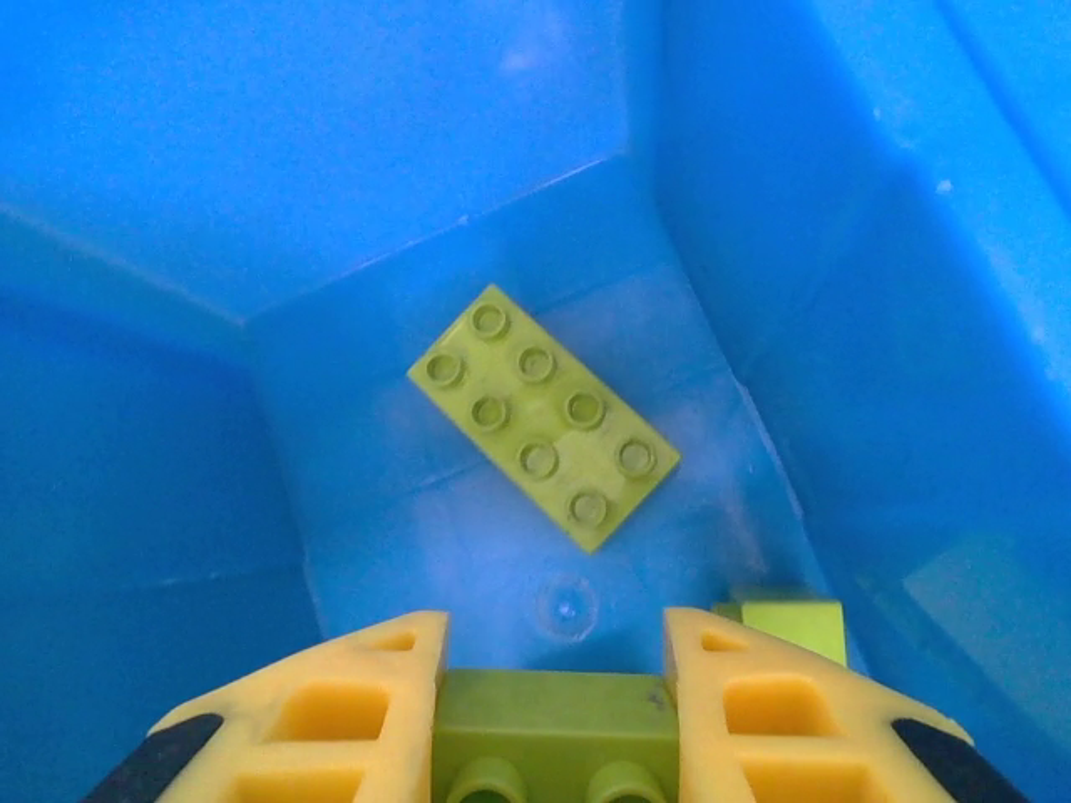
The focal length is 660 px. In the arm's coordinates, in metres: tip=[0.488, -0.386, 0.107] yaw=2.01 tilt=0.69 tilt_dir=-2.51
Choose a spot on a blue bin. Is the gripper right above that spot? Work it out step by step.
Blue bin: pixel (782, 213)
Where the gripper would land: (552, 649)
Gap right in the image ≈ 0.036 m
Gap up in the image ≈ 0.064 m
Image right, in the arm's axes = (cos(yaw), sin(yaw)) = (cos(2.01), sin(2.01)) = (-0.425, 0.905)
Image up, in the arm's axes = (-sin(yaw), cos(yaw)) = (-0.905, -0.425)
Move = gap right * image right + gap up * image up = 0.036 * (-0.425, 0.905) + 0.064 * (-0.905, -0.425) = (-0.073, 0.005) m
New position = tip + move = (0.488, -0.386) + (-0.073, 0.005) = (0.415, -0.381) m
Length of the move = sqrt((-0.073)^2 + 0.005^2) = 0.073 m
Lined up (within 0.02 m)? 0.073 >= 0.02, so no
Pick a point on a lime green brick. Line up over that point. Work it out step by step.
Lime green brick: pixel (519, 393)
Where the gripper would land: (552, 649)
Gap right in the image ≈ -0.016 m
Gap up in the image ≈ 0.051 m
Image right, in the arm's axes = (cos(yaw), sin(yaw)) = (cos(2.01), sin(2.01)) = (-0.425, 0.905)
Image up, in the arm's axes = (-sin(yaw), cos(yaw)) = (-0.905, -0.425)
Move = gap right * image right + gap up * image up = -0.016 * (-0.425, 0.905) + 0.051 * (-0.905, -0.425) = (-0.039, -0.036) m
New position = tip + move = (0.488, -0.386) + (-0.039, -0.036) = (0.449, -0.422) m
Length of the move = sqrt((-0.039)^2 + (-0.036)^2) = 0.053 m
Lined up before moving (within 0.02 m)? 0.053 >= 0.02, so no
